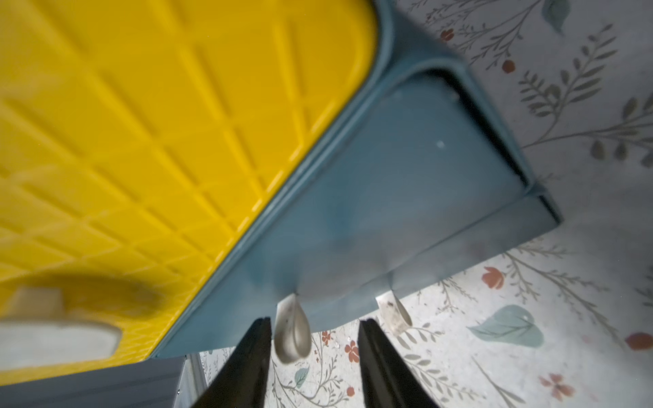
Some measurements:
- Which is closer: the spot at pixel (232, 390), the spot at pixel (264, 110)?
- The spot at pixel (264, 110)
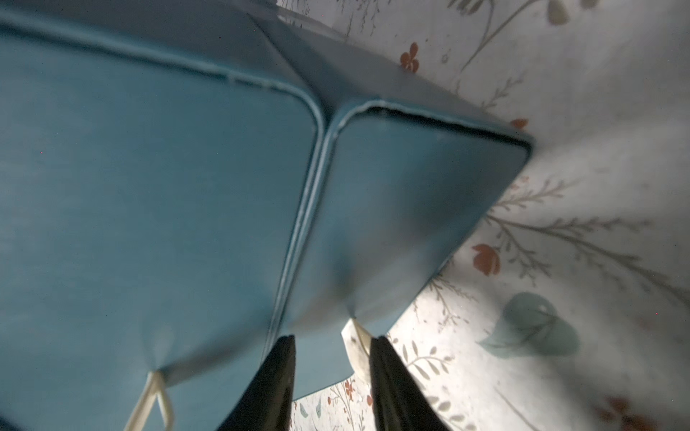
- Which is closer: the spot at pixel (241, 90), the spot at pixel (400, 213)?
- The spot at pixel (241, 90)
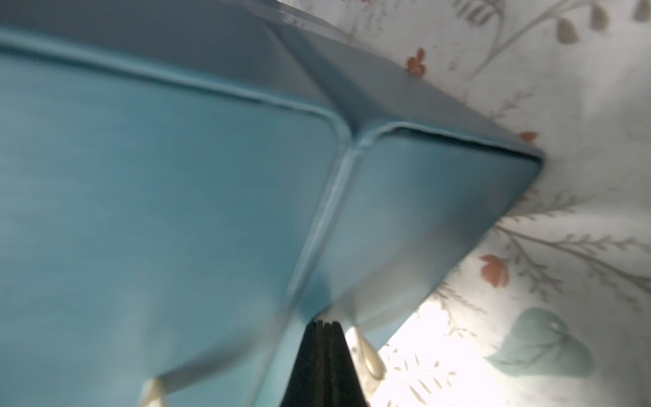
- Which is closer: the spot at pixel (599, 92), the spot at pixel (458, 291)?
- The spot at pixel (599, 92)
